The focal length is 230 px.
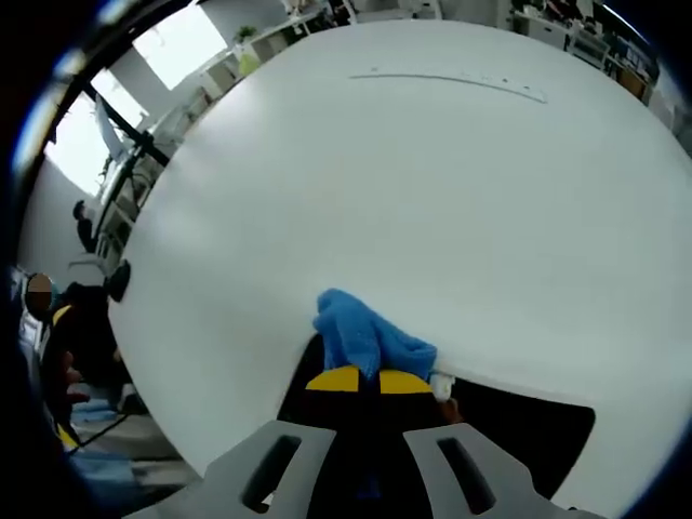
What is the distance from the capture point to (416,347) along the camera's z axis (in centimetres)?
11.0

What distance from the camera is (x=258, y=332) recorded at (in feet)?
0.535

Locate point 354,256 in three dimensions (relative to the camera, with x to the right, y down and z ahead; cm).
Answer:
(-0.1, -0.6, 16.5)

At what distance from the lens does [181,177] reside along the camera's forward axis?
1.033 feet

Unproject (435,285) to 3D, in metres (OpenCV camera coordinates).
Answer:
(0.052, 0.014, 0.144)

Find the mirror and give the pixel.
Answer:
(519, 433)

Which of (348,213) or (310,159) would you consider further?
(310,159)

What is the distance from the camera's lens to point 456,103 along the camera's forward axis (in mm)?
204

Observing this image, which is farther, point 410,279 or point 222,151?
point 222,151

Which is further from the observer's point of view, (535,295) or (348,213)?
(348,213)

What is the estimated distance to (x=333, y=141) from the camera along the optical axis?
8.62 inches

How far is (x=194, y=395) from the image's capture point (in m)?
0.157

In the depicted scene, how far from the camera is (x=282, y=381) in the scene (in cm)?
14.5

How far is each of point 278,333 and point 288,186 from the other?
0.139 metres

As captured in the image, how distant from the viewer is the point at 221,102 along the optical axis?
44.8 centimetres

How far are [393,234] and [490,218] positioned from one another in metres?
0.077

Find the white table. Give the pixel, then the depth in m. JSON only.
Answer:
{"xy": [433, 184], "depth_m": 0.171}

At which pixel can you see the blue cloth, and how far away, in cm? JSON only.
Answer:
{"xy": [362, 335], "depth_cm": 11.1}

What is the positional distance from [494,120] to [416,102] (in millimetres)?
96

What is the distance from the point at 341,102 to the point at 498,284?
286 mm
